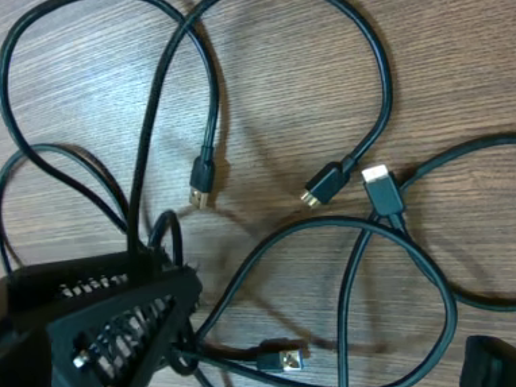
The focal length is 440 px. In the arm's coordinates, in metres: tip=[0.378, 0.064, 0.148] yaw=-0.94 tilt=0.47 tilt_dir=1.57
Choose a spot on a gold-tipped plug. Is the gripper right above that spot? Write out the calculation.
Gold-tipped plug: pixel (288, 356)
Spot straight below the gripper: (371, 222)
Gap right in the picture ≈ -0.047 m
Gap up in the picture ≈ -0.092 m
Picture right, in the arm's axes = (cos(yaw), sin(yaw)) = (cos(-0.94), sin(-0.94)) = (0.590, -0.808)
Picture up, in the arm's axes = (-sin(yaw), cos(yaw)) = (0.808, 0.590)
Move = gap right * picture right + gap up * picture up = -0.047 * (0.590, -0.808) + (-0.092) * (0.808, 0.590) = (-0.102, -0.016) m
New position = tip + move = (0.378, 0.064) + (-0.102, -0.016) = (0.276, 0.048) m
Distance to move = sqrt((-0.102)^2 + (-0.016)^2) = 0.103 m
Lined up (within 0.02 m)? 0.103 >= 0.02, so no
